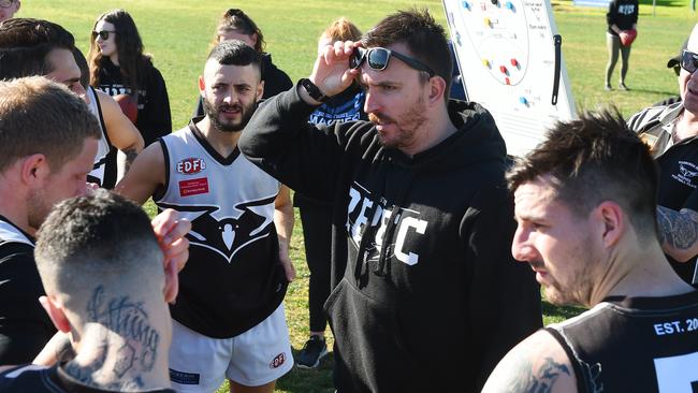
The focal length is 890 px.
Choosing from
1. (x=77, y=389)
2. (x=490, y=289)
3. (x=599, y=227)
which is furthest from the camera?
(x=490, y=289)

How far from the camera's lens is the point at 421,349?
142 inches

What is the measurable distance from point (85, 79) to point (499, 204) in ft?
9.46

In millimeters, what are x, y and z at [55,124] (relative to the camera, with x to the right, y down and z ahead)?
(-1033, -255, 3133)

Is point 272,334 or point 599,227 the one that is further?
point 272,334

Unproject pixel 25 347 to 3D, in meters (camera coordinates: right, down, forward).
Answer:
(-0.98, 0.46, 2.69)

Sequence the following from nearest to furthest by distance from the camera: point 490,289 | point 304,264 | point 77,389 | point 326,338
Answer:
point 77,389, point 490,289, point 326,338, point 304,264

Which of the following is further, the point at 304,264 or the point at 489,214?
the point at 304,264

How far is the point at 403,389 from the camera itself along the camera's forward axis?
3688 millimetres

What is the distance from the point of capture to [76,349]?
228cm

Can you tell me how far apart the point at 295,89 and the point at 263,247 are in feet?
4.20

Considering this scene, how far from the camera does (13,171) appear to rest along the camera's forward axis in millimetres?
3068

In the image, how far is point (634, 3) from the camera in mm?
19469

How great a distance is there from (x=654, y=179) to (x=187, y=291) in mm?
2793

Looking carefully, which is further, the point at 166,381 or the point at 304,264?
the point at 304,264

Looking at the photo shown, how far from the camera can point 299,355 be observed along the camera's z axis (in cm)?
668

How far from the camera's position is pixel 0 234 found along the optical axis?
291 cm

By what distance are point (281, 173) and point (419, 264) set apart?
0.90 m

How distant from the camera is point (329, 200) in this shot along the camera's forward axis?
4223 mm

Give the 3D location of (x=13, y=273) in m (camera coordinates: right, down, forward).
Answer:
(-1.05, 0.24, 2.77)

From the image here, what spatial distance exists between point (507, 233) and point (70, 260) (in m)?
1.77

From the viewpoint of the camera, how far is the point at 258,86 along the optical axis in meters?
5.23

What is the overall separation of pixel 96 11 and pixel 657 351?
3209 cm
